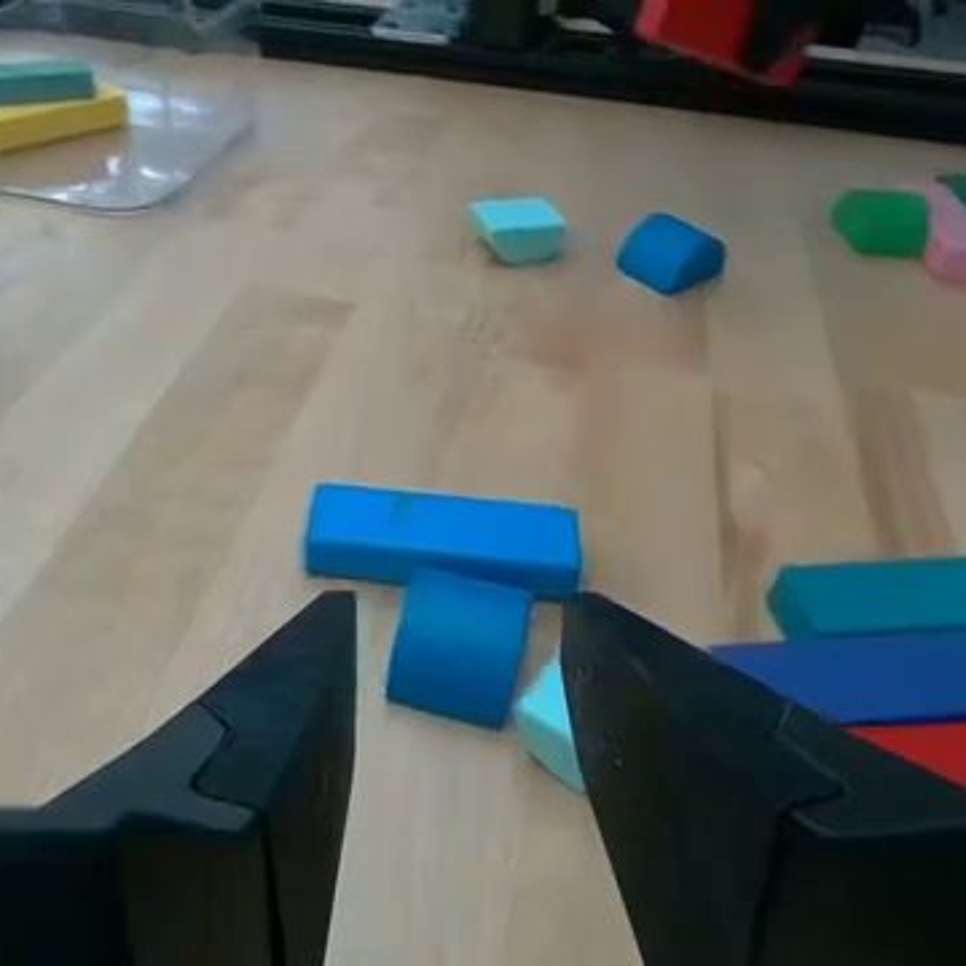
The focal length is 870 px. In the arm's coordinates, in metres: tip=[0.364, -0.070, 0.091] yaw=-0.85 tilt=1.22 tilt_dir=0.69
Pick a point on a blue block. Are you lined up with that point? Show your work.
Blue block: pixel (454, 645)
Where the gripper would land if it went straight down: (388, 959)
Gap right in the image ≈ 0.014 m
Gap up in the image ≈ 0.063 m
Image right, in the arm's axes = (cos(yaw), sin(yaw)) = (cos(-0.85), sin(-0.85)) = (0.660, -0.751)
Image up, in the arm's axes = (-sin(yaw), cos(yaw)) = (0.751, 0.660)
Move = gap right × image right + gap up × image up = 0.014 × (0.660, -0.751) + 0.063 × (0.751, 0.660) = (0.057, 0.031) m
Target = tip + move = (0.364, -0.070) + (0.057, 0.031) = (0.421, -0.039) m
Length of the move = √(0.057² + 0.031²) = 0.065 m
Lined up (within 0.02 m)? 0.065 ≥ 0.02, so no
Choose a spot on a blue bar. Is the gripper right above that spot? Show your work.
Blue bar: pixel (446, 532)
Where the gripper would land if it went straight down: (388, 959)
Gap right in the image ≈ 0.015 m
Gap up in the image ≈ 0.104 m
Image right, in the arm's axes = (cos(yaw), sin(yaw)) = (cos(-0.85), sin(-0.85)) = (0.660, -0.751)
Image up, in the arm's axes = (-sin(yaw), cos(yaw)) = (0.751, 0.660)
Move = gap right × image right + gap up × image up = 0.015 × (0.660, -0.751) + 0.104 × (0.751, 0.660) = (0.088, 0.057) m
Target = tip + move = (0.364, -0.070) + (0.088, 0.057) = (0.452, -0.013) m
Length of the move = √(0.088² + 0.057²) = 0.105 m
Lined up (within 0.02 m)? 0.105 ≥ 0.02, so no
